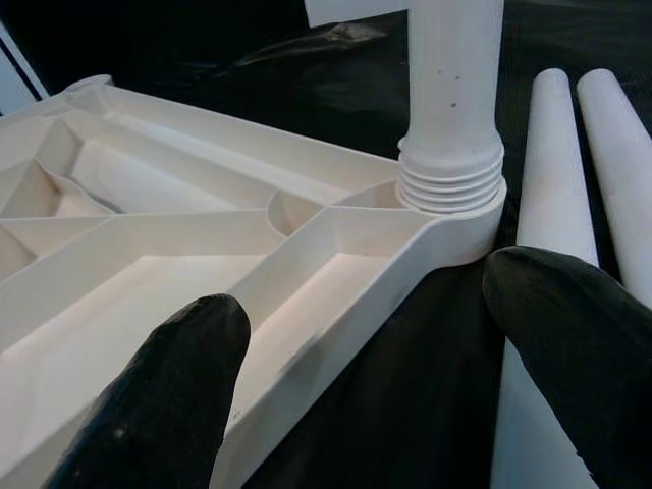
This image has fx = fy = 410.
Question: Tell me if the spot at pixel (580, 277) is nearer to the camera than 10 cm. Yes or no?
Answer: yes

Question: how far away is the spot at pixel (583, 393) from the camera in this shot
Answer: around 7.0 cm

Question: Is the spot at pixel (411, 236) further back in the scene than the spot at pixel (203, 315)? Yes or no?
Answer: yes

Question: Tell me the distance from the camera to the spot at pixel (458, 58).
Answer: around 14.6 cm

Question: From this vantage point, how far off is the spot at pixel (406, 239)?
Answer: around 18.4 cm

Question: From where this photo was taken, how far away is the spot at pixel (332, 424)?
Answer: around 14.0 cm

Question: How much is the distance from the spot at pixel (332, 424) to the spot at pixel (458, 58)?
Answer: around 13.5 cm

